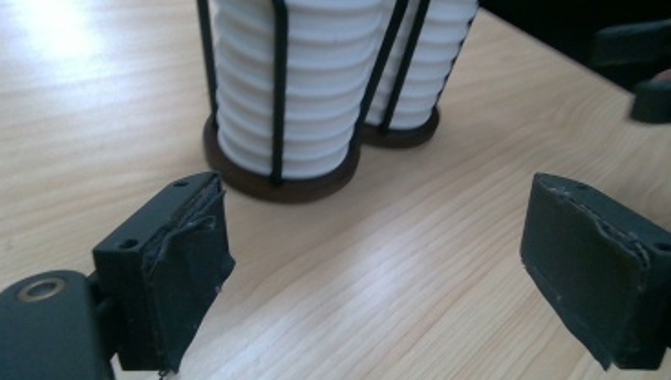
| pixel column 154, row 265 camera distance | 2.8 in. |
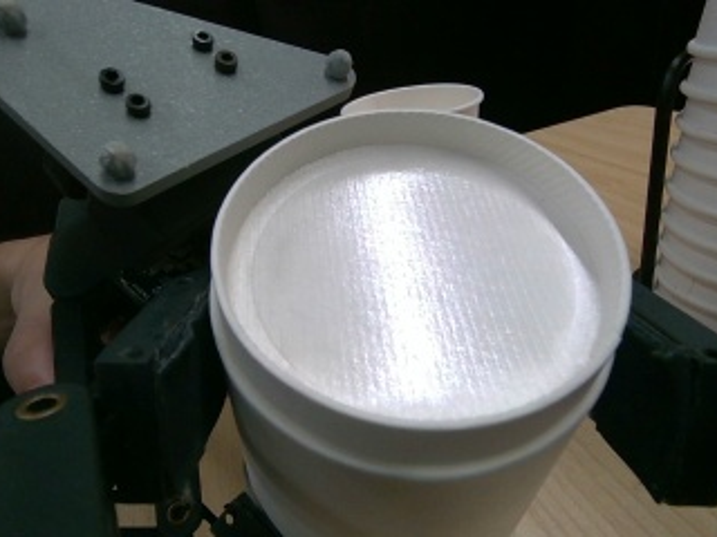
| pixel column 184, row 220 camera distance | 4.1 in. |
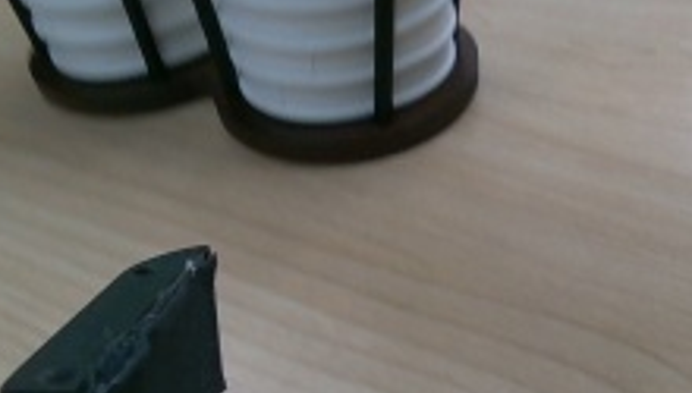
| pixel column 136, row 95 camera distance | 11.5 in. |
